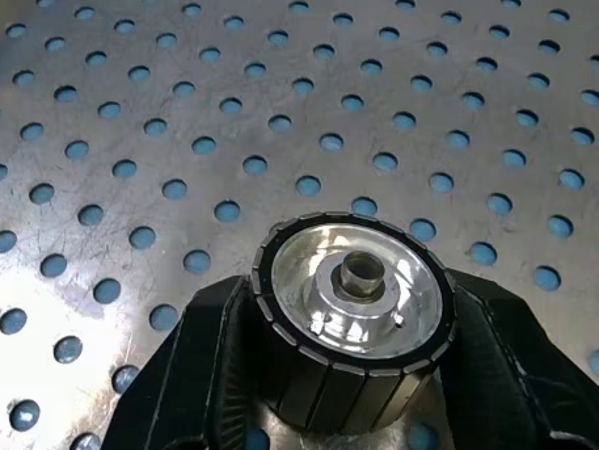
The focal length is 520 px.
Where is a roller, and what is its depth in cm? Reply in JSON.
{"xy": [351, 318], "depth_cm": 8.5}
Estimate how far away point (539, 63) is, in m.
0.156
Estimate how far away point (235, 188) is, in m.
0.134
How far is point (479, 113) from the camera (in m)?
0.145
